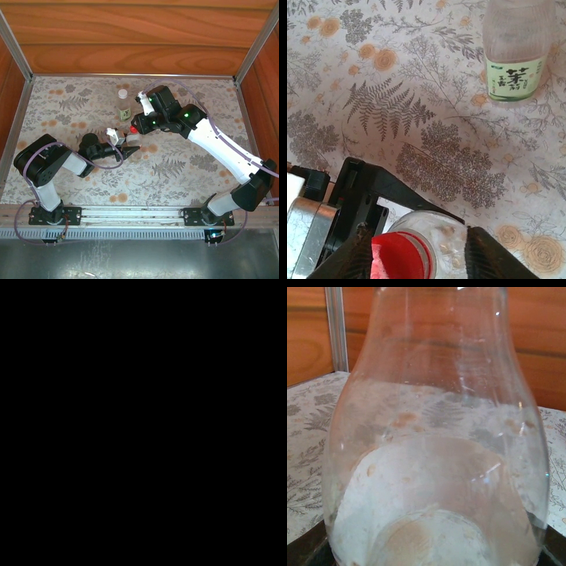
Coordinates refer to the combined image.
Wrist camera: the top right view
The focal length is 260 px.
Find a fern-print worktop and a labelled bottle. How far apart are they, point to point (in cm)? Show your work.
Fern-print worktop: at (419, 93), depth ≈ 39.7 cm
Labelled bottle: at (517, 46), depth ≈ 22.8 cm
Difference in the image plane ≈ 8.3 cm
Depth difference = 39.7 - 22.8 = 16.9 cm
Total distance = √(difference in the image plane² + depth difference²) = √(8.3² + 16.9²) = 18.8 cm
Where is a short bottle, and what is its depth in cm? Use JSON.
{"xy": [447, 248], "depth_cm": 15.1}
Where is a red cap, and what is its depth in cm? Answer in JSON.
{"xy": [399, 269], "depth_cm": 10.2}
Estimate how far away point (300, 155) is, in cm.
43.4
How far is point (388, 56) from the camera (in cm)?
42.9
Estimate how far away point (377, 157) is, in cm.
39.1
